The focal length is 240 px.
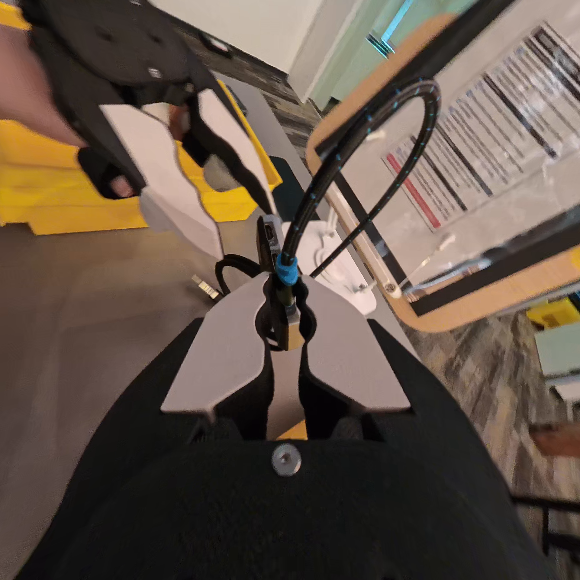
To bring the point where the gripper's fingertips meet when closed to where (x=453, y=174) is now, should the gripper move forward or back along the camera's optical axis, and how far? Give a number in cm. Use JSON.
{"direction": "forward", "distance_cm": 14.4}

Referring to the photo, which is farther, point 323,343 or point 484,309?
point 484,309

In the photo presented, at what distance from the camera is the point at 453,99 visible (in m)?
0.28

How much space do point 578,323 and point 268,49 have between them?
526.3 centimetres

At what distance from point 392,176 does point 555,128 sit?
15.1 cm

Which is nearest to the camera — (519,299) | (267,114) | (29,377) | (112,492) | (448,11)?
(112,492)

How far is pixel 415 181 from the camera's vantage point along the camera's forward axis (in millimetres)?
309

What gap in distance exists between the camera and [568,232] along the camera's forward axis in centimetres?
24.4

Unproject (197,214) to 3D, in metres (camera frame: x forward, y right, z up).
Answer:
(0.143, -0.055, 0.044)

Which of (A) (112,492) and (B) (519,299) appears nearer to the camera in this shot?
(A) (112,492)

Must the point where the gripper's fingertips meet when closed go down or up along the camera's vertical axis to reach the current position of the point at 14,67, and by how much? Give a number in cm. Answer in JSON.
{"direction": "up", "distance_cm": 10.9}

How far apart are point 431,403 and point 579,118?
35.2cm

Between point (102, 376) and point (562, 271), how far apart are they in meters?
0.47

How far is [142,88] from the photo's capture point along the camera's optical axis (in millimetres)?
134

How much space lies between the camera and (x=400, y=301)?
322 mm

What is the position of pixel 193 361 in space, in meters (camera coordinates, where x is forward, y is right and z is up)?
(0.077, -0.031, -0.023)

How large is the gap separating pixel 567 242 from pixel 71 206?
0.49m

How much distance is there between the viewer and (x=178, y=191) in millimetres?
138

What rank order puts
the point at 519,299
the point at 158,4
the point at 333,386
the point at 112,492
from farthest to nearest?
1. the point at 158,4
2. the point at 519,299
3. the point at 333,386
4. the point at 112,492

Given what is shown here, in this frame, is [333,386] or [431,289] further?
[431,289]

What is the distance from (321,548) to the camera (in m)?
0.04

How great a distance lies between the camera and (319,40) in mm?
2598

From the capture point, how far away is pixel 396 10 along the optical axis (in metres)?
2.99

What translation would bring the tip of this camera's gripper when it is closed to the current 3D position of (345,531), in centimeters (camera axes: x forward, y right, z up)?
(-10.4, 1.1, -4.7)

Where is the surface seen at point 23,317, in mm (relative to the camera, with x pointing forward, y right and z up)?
(220, -241, -24)

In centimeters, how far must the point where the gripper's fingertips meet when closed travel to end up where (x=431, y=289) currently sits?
23.9

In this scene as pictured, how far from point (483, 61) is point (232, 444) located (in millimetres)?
421
